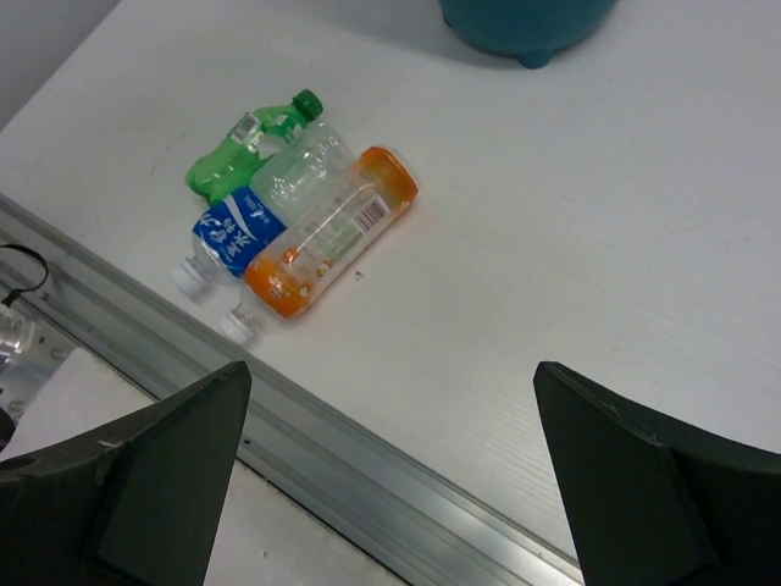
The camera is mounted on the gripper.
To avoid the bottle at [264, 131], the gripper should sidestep right.
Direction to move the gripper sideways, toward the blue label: left.
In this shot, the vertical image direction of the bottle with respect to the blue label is up.
